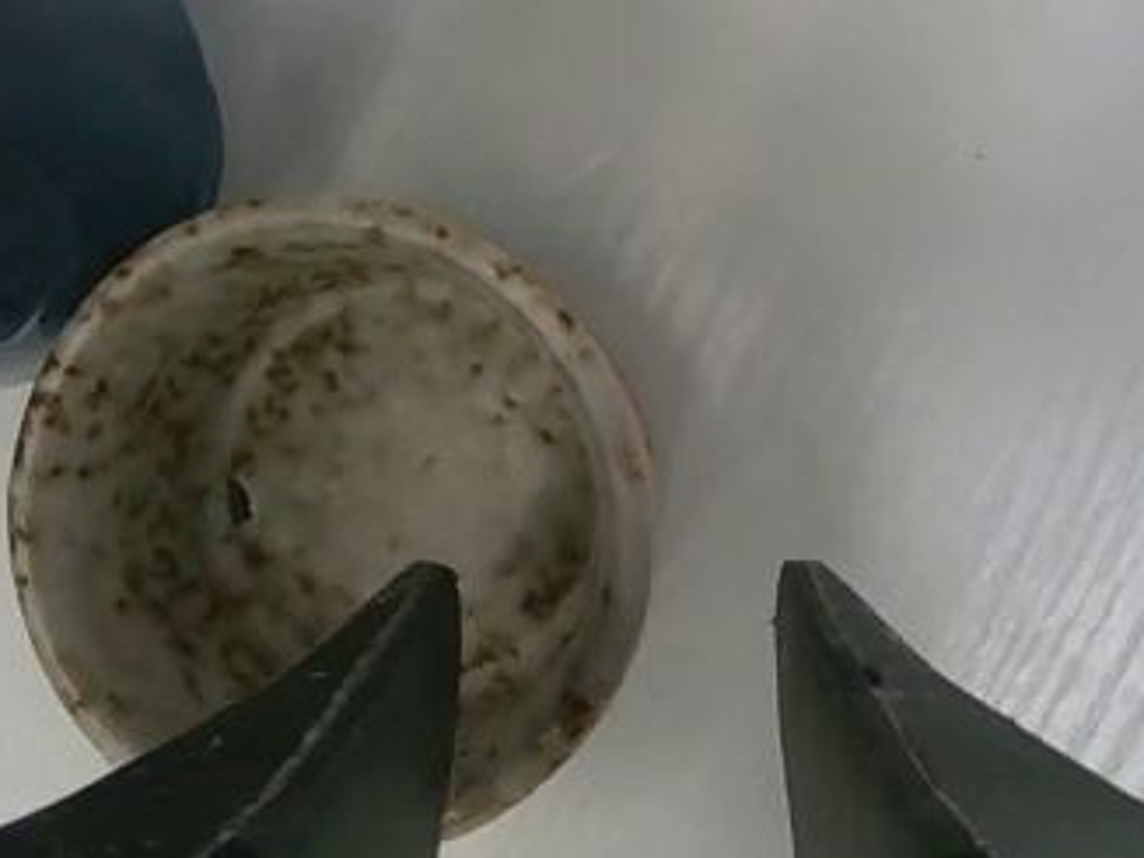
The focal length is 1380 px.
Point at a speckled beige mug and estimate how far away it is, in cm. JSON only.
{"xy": [313, 393], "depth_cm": 18.1}
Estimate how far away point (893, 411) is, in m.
0.178
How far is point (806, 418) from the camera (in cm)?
18.0
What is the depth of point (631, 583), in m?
0.150
